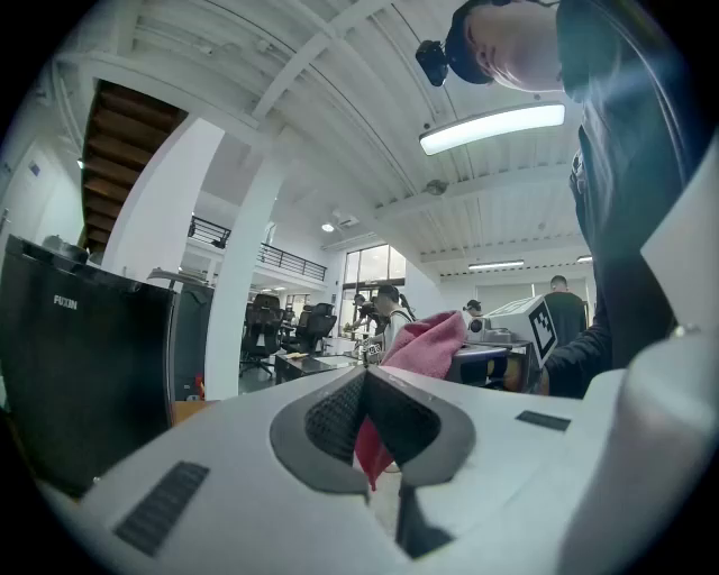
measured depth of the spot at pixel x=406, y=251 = 3.4 metres
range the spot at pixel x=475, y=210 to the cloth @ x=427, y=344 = 2.9 metres
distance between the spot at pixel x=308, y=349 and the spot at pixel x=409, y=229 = 2.6 metres
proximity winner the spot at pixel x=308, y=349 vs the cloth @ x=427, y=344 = The cloth @ x=427, y=344
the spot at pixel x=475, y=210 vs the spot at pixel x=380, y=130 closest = The spot at pixel x=380, y=130
